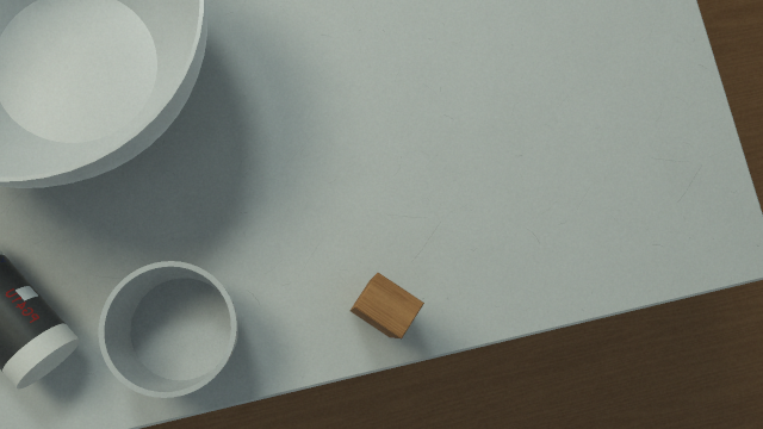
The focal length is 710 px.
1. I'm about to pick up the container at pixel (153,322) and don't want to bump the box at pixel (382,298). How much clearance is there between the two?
~80 millimeters
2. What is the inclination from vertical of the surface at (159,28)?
~45 deg
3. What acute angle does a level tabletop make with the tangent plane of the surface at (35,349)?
~15 deg
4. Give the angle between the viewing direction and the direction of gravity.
~10 deg
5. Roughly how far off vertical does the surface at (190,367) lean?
~90 deg
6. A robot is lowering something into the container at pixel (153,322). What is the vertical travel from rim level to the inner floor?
~50 millimeters
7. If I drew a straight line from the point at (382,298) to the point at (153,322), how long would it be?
~184 millimeters
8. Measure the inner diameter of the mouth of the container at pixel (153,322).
~84 millimeters
